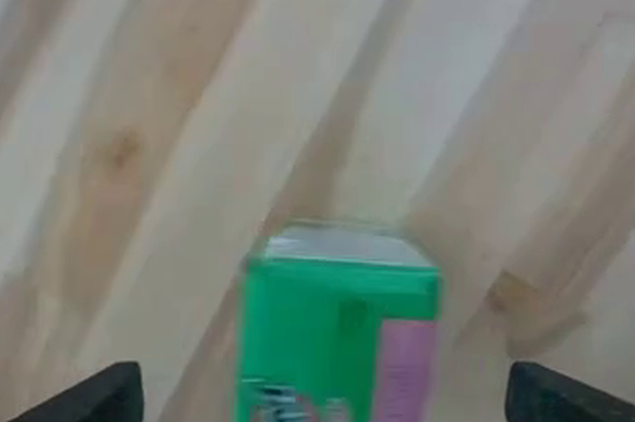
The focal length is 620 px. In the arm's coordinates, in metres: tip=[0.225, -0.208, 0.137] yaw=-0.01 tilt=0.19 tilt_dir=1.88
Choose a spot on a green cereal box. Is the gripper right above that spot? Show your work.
Green cereal box: at (332, 417)
Spot straight below the gripper: (324, 352)
Gap right in the image ≈ 0.002 m
Gap up in the image ≈ -0.014 m
Image right, in the arm's axes = (cos(yaw), sin(yaw)) = (cos(-0.01), sin(-0.01)) = (1.000, -0.010)
Image up, in the arm's axes = (-sin(yaw), cos(yaw)) = (0.010, 1.000)
Move = gap right × image right + gap up × image up = 0.002 × (1.000, -0.010) + (-0.014) × (0.010, 1.000) = (0.002, -0.014) m
New position = tip + move = (0.225, -0.208) + (0.002, -0.014) = (0.227, -0.222) m
Length of the move = √(0.002² + (-0.014)²) = 0.014 m
Lined up (within 0.02 m)? 0.014 < 0.02, so yes
